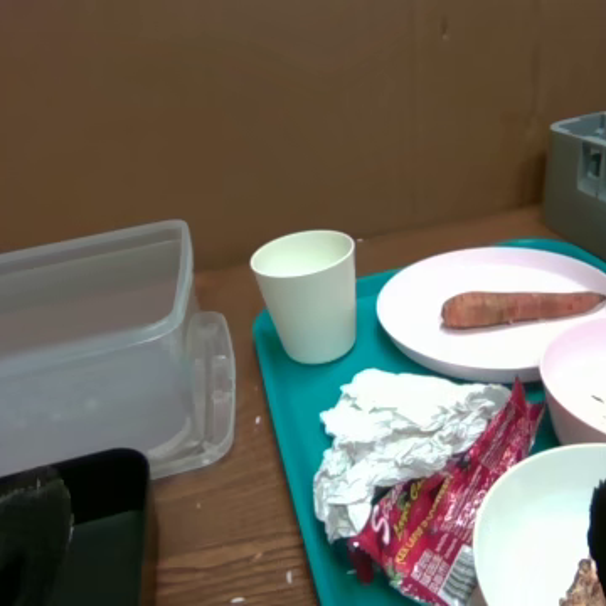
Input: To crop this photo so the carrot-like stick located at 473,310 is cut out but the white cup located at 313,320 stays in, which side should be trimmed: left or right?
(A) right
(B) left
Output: A
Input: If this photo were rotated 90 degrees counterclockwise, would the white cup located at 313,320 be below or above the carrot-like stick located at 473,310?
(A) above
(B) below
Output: B
